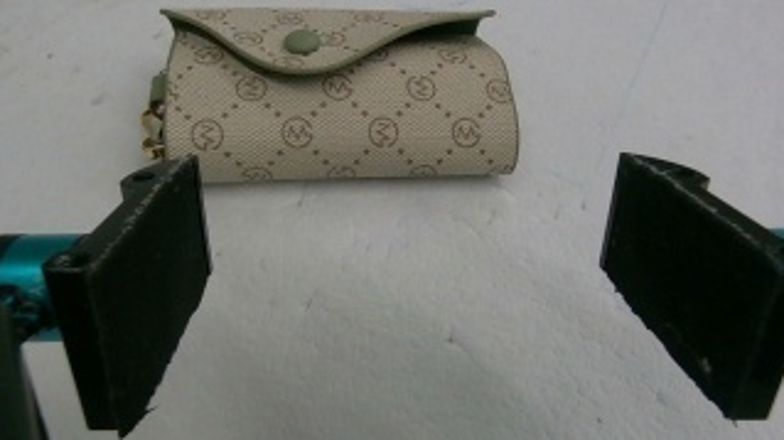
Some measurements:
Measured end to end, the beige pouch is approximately 9.7 centimetres.
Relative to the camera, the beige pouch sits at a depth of 14.9 centimetres.
